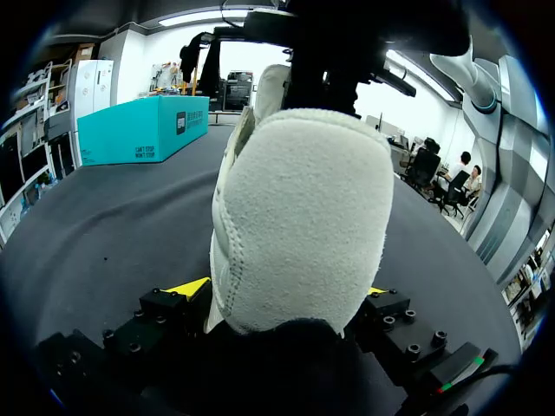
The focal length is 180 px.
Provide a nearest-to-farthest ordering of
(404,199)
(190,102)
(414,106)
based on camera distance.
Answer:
(404,199), (190,102), (414,106)

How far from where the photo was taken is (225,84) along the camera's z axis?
6.656 feet

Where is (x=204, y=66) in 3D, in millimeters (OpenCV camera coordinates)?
(-854, -1744, 1540)

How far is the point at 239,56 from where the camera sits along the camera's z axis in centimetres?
206.6

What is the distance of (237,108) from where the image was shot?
2.280 meters

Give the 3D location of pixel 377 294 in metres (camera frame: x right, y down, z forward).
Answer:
(0.047, 0.038, 0.070)

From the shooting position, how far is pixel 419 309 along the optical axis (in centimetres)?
11.4

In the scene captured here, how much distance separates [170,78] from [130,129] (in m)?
3.214

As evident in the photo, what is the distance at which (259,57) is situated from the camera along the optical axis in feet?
6.900

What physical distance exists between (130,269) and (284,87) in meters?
0.177

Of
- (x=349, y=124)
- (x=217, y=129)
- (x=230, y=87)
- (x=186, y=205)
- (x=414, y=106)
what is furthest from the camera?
(x=414, y=106)

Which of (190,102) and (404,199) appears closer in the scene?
(404,199)

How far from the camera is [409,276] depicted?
152 millimetres

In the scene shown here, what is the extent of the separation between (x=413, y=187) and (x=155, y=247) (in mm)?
3658

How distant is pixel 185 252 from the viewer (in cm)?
14.4

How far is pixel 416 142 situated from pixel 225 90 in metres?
3.833

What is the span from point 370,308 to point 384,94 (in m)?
3.837

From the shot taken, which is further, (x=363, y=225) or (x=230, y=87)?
(x=230, y=87)

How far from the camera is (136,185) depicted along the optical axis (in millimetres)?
225

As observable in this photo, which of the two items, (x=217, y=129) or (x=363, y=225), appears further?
(x=217, y=129)

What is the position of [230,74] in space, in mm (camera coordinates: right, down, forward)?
(-642, -1949, 1982)

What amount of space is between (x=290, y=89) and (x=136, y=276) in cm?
17.3

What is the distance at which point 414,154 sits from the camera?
2472 mm
